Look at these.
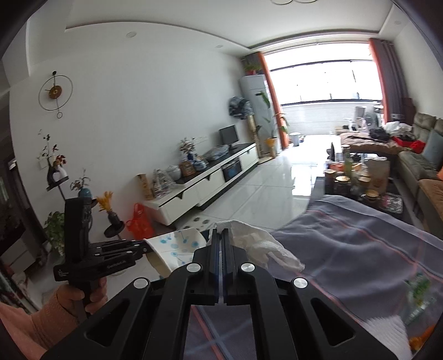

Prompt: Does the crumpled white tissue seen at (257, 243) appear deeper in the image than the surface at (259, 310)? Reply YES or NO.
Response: YES

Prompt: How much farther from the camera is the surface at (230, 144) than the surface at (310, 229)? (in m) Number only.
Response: 2.49

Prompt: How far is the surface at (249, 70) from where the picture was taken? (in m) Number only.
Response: 2.85

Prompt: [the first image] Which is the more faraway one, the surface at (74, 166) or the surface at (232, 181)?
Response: surface at (232, 181)

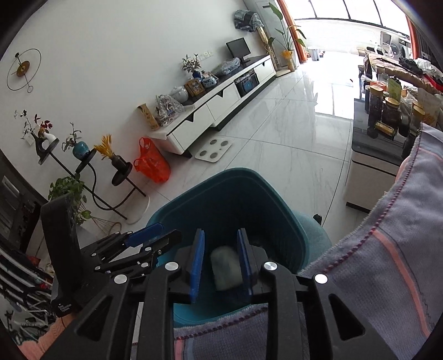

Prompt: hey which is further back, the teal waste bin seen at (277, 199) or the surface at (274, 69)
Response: surface at (274, 69)

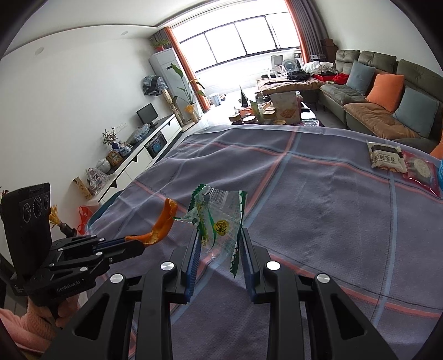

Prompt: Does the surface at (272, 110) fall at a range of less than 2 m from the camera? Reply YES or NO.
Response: YES

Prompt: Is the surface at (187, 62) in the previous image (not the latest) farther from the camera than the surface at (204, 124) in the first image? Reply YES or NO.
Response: NO

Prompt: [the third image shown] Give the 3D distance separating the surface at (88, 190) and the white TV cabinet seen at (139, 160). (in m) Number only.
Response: 0.75

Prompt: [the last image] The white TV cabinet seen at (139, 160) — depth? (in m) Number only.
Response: 1.94

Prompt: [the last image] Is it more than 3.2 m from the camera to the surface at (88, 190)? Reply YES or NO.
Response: NO

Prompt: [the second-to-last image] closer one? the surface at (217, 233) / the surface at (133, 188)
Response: surface at (217, 233)

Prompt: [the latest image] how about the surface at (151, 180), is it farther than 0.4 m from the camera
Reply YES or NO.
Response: NO

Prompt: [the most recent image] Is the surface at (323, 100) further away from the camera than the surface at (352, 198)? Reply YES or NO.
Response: YES

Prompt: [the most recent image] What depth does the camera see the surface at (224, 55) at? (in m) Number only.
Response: 3.60

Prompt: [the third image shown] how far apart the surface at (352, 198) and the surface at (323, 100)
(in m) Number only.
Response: 2.13

